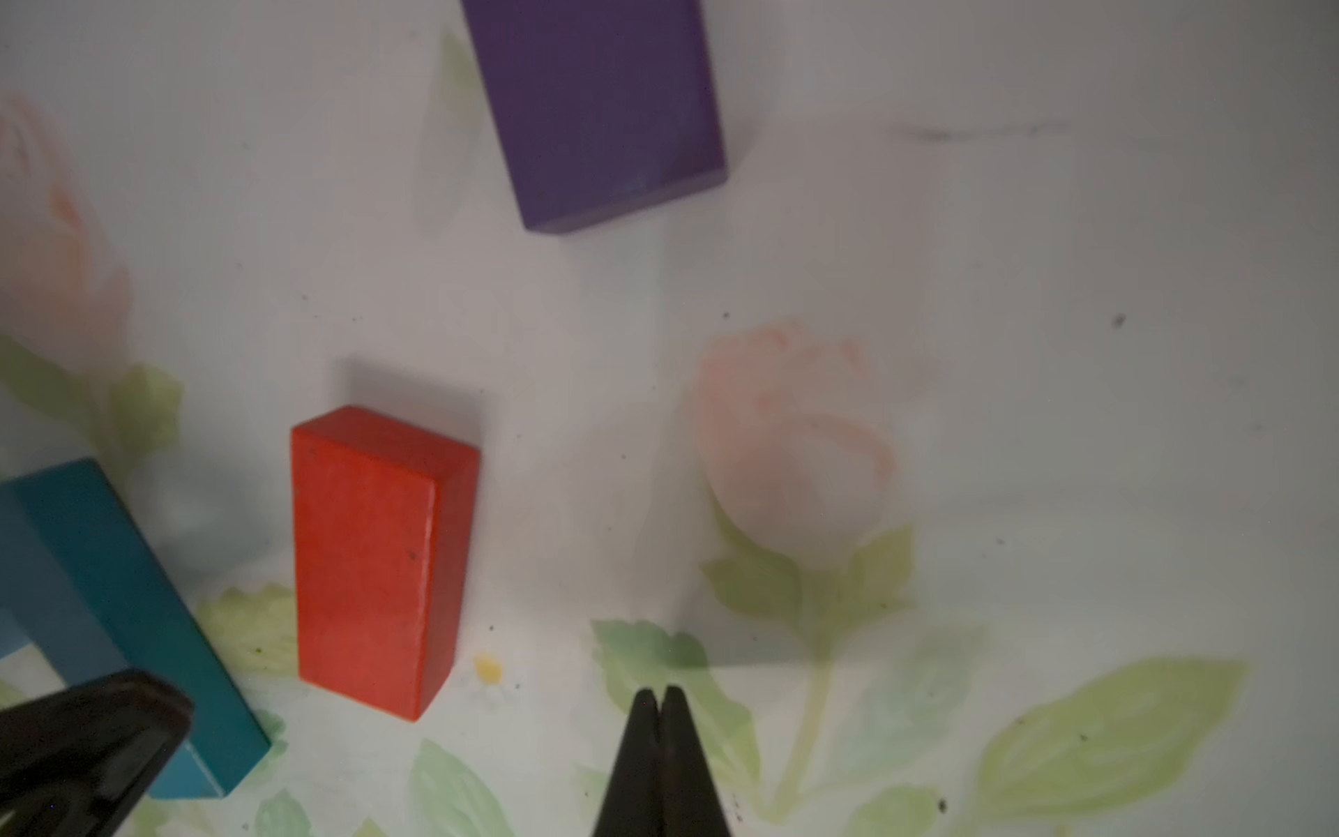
Next: overall length of the red block at (377, 558). In centimetres, please.
5.9cm
The teal block at (107, 616) or the red block at (377, 558), which one's closer?
the red block
Quick one: depth of the purple block at (601, 107), in centimetres?
5.9cm
